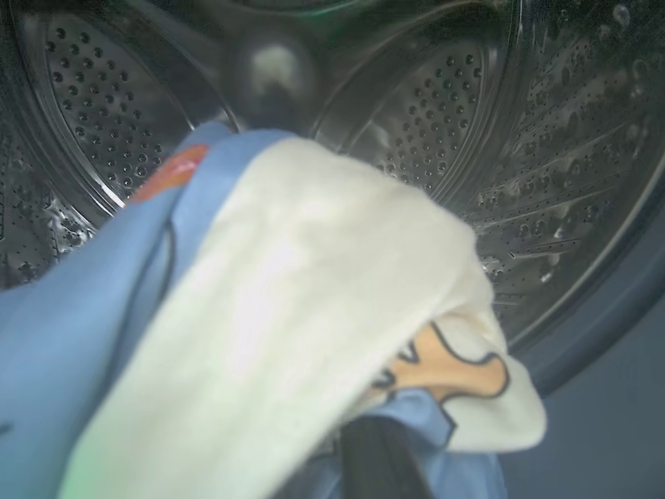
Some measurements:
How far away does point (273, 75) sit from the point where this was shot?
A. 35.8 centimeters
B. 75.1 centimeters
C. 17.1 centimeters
A. 35.8 centimeters
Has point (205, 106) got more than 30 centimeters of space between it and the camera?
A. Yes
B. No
A. Yes
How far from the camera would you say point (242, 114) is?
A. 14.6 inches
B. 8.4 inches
A. 14.6 inches
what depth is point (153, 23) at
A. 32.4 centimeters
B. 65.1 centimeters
A. 32.4 centimeters
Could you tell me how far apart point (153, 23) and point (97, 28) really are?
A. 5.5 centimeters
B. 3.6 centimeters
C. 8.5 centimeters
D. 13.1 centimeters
A. 5.5 centimeters
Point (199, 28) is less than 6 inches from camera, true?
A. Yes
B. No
B. No
